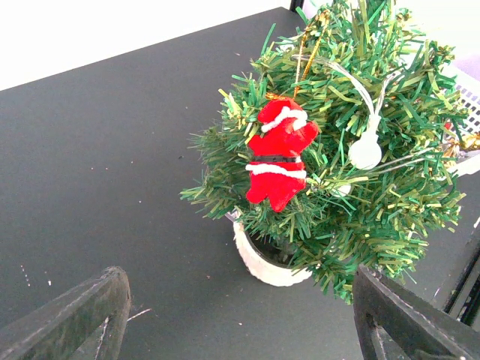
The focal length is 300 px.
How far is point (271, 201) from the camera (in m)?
0.154
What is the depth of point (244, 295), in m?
0.335
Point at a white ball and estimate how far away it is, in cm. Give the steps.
Location: (365, 151)
Edge pixels: (365, 133), (365, 169)
Size in pixels = 169 - 133 = 36 px
Actual size ≈ 1.7 cm
Distance = focal length × actual size / size in pixels = 300 × 1.7 / 36 = 14.2 cm
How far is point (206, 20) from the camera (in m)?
0.726
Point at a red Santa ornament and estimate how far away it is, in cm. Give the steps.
Location: (277, 168)
Edge pixels: (269, 198), (292, 100)
Size in pixels = √((292 - 269)² + (198 - 100)²) = 101 px
Actual size ≈ 5.1 cm
Distance = focal length × actual size / size in pixels = 300 × 5.1 / 101 = 15.1 cm
